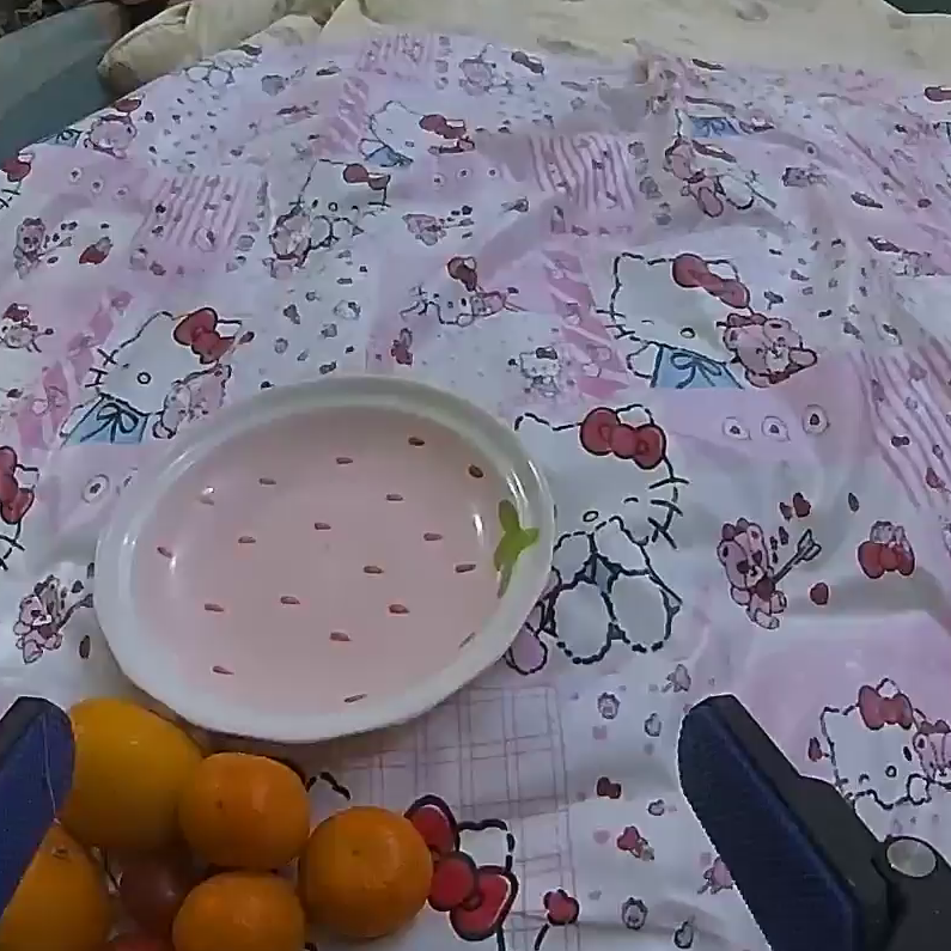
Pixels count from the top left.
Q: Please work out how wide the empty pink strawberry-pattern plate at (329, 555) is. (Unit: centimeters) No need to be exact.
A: 20cm
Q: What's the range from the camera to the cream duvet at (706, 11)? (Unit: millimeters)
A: 885mm
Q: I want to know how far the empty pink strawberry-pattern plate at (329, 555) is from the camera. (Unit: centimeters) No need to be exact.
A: 34cm
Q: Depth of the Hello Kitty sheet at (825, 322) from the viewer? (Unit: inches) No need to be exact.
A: 14in
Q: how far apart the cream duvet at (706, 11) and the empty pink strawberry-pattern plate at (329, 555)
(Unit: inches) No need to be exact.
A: 43in
